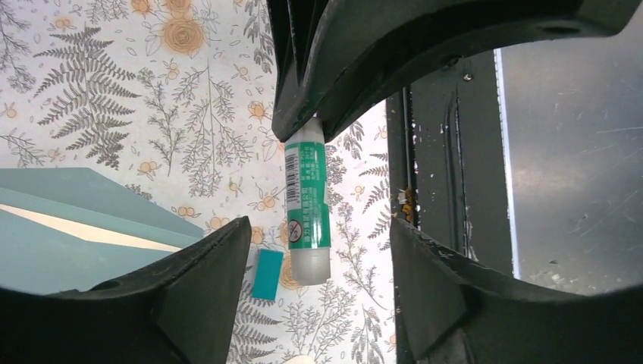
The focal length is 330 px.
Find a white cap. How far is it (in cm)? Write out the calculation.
Position in the image: (308, 259)
Edges: (292, 267), (329, 266)
Apparent size = √((329 - 292)² + (267 - 266)²) = 37 px
Actual size ≈ 1.6 cm
Distance from the camera = focal length · actual size / apparent size = 330 · 1.6 / 37 = 14.3 cm
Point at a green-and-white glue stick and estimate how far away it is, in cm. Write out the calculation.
Position in the image: (306, 199)
Edges: (287, 203), (327, 200)
Apparent size = √((327 - 287)² + (203 - 200)²) = 40 px
Actual size ≈ 1.8 cm
Distance from the camera = focal length · actual size / apparent size = 330 · 1.8 / 40 = 14.8 cm
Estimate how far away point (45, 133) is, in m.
0.331
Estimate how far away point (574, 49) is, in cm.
44.4
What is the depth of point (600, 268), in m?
0.416
